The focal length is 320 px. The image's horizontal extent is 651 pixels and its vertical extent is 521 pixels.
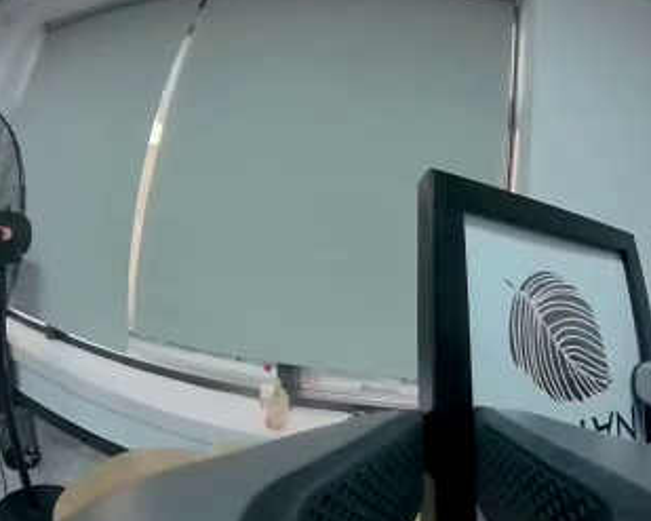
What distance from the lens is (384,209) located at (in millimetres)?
1512

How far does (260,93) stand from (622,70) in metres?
1.936

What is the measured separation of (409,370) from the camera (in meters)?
1.479

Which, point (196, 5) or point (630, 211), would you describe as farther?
point (196, 5)

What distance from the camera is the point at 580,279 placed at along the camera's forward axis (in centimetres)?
12.0

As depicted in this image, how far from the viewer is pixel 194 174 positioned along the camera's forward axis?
1804 millimetres

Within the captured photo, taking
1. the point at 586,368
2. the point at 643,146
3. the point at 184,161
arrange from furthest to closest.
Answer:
1. the point at 184,161
2. the point at 643,146
3. the point at 586,368

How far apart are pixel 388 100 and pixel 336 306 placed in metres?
1.070

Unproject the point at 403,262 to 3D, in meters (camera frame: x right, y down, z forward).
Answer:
(0.361, 0.011, 1.485)

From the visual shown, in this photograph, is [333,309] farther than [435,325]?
Yes

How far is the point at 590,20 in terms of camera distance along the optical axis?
40.11 inches

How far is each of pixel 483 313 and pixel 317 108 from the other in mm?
1705

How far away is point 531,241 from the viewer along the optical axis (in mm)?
126

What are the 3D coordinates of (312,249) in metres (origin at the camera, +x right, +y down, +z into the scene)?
(-0.062, -0.051, 1.608)

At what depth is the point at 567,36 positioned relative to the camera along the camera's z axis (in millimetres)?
1061

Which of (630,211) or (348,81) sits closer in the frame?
(630,211)

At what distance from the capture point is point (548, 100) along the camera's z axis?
1.094 m

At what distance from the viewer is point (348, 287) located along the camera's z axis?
155.8 cm

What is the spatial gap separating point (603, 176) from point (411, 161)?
36.45 inches

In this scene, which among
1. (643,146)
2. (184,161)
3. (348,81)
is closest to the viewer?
(643,146)

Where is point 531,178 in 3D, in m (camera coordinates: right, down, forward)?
(0.842, -0.360, 1.116)

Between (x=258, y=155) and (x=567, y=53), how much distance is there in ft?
5.436

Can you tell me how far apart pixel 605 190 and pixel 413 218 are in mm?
922
